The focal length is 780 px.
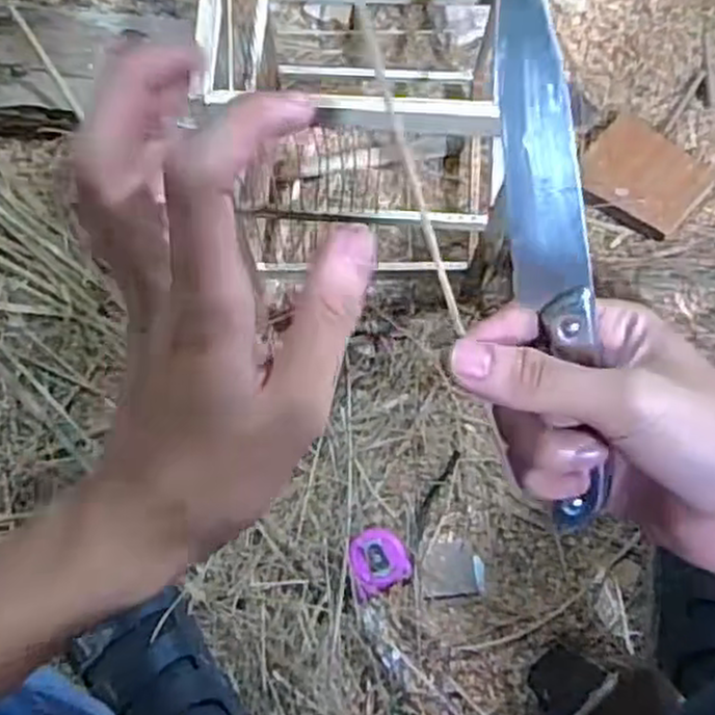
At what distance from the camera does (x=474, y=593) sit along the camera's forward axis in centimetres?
75.4

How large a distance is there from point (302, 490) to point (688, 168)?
501 mm

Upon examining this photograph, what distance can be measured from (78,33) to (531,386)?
2.536ft

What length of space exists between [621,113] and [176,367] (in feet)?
2.417

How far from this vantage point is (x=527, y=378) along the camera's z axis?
26.1 centimetres

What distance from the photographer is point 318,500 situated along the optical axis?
0.753 m

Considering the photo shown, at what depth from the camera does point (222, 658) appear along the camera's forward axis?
72.8 cm

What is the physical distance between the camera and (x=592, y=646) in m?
0.729

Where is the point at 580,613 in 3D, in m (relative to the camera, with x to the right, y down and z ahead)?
(0.216, 0.249, 0.737)

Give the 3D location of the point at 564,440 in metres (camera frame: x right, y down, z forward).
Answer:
(0.078, 0.032, 0.289)

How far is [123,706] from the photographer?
64.2 cm

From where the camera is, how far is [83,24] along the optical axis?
852mm

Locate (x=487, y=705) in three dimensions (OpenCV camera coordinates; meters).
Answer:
(0.123, 0.328, 0.714)

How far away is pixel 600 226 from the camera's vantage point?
818 millimetres

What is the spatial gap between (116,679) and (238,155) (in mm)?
582

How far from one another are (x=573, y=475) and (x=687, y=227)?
608mm

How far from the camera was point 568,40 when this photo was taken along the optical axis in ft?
2.915
